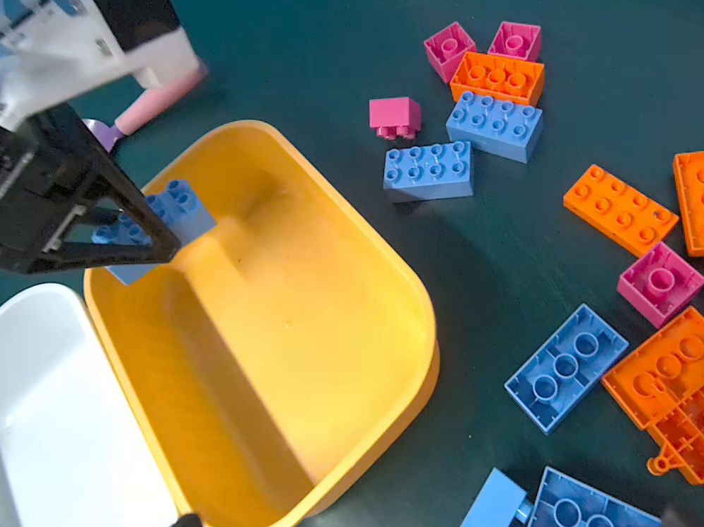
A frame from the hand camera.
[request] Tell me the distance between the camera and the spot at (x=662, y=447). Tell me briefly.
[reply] 215 millimeters or so.
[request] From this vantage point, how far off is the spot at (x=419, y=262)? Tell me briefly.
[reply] Its depth is about 330 millimeters.
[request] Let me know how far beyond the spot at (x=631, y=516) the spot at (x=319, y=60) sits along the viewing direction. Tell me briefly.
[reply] 239 millimeters more distance.
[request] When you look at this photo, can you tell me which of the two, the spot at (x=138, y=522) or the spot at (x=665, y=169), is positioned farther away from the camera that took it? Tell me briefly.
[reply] The spot at (x=138, y=522) is further away.
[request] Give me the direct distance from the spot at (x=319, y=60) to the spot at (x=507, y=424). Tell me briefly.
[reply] Looks like 344 millimeters.
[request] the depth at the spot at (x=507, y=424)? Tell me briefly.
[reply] 266 millimeters from the camera.
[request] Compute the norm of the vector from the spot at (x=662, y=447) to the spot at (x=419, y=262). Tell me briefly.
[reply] It's about 178 millimeters.
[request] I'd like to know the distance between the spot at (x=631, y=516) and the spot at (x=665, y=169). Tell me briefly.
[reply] It comes to 201 millimeters.
